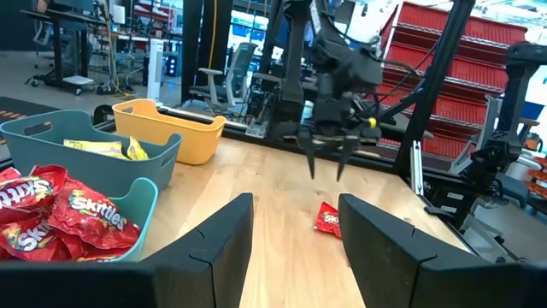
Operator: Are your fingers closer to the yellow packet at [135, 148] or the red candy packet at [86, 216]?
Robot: The red candy packet is nearer.
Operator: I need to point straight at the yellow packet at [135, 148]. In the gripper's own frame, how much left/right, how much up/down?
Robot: Move the gripper 8.8 inches left and 3.0 inches down.
